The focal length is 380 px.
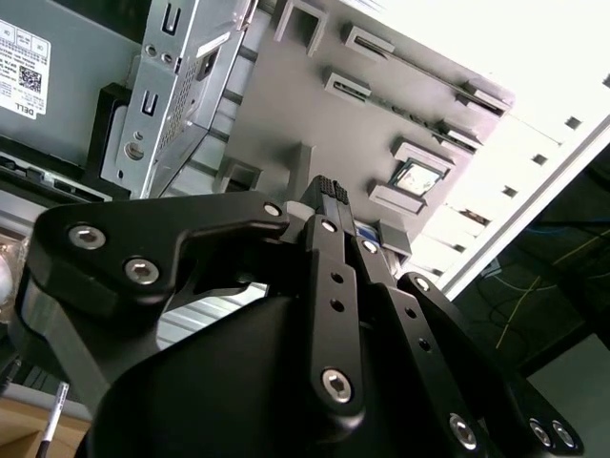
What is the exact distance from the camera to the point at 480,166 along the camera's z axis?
1.194ft

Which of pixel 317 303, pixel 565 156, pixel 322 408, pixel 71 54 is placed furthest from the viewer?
pixel 565 156

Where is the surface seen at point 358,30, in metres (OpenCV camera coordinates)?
(0.040, -0.145, 0.276)

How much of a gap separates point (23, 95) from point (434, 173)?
0.31m

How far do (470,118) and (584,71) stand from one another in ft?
0.32

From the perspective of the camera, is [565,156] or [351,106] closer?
[351,106]

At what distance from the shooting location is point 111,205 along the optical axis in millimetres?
83

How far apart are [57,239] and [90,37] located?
0.473 ft

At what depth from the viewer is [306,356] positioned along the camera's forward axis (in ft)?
0.22

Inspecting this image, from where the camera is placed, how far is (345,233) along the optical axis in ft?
0.44

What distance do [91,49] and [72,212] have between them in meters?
0.14

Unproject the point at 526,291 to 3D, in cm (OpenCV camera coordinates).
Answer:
(84.7, 24.4, 142.2)

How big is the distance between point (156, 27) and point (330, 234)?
11.2cm

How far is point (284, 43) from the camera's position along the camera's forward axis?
30.5 cm

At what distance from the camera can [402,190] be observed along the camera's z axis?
370 millimetres

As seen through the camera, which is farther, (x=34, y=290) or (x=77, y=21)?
(x=77, y=21)

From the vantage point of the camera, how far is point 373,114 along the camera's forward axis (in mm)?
334

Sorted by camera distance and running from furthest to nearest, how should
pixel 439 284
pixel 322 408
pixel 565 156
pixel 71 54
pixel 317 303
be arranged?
pixel 439 284 > pixel 565 156 > pixel 71 54 > pixel 317 303 > pixel 322 408

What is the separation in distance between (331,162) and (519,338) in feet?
5.21

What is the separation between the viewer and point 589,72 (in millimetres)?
313

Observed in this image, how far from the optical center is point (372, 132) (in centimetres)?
34.3

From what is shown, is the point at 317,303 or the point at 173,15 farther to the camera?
the point at 173,15

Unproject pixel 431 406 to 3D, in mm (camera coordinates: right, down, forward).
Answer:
(23, 33, 69)
